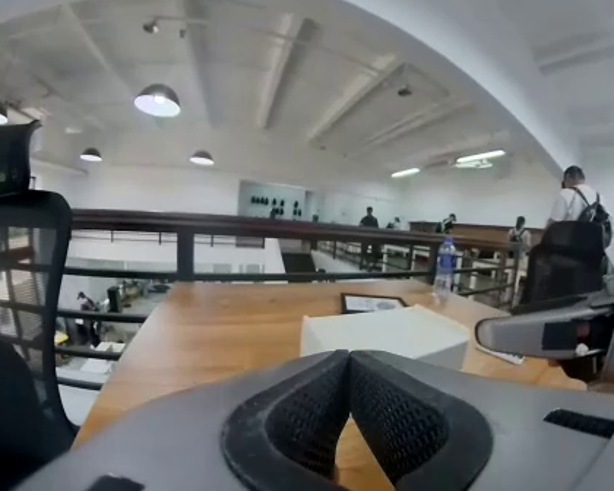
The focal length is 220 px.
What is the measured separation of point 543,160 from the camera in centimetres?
175.4

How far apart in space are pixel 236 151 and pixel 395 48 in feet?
17.189

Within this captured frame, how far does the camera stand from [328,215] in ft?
20.018

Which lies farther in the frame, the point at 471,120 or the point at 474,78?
the point at 471,120

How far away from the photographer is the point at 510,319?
0.143 m

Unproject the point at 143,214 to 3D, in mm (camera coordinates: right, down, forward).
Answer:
(-605, -112, 742)

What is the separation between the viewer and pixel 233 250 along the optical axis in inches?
224.54

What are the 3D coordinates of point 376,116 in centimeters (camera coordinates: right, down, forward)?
(144.9, -286.5, 426.4)

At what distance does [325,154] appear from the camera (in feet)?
19.872

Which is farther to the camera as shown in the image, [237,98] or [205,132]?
[205,132]

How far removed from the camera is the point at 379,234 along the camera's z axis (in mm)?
1021

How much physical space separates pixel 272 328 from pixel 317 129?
18.826 ft

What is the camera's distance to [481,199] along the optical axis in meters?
4.471

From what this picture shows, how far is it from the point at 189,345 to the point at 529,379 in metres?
0.610

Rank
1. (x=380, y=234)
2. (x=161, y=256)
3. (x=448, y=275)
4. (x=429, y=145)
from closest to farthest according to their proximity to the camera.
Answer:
(x=448, y=275) < (x=380, y=234) < (x=429, y=145) < (x=161, y=256)

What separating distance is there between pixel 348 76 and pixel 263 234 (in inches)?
154.79

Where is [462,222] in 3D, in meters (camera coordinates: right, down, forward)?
(4.066, -0.601, 4.916)

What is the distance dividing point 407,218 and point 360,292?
6336mm

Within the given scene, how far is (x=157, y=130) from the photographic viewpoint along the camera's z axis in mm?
4869

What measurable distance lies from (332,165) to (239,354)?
6.335 metres

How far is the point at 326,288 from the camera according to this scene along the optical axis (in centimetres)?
76.5

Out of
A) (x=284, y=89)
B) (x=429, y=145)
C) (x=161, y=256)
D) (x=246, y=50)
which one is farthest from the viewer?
(x=161, y=256)

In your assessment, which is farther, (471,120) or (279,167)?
(279,167)
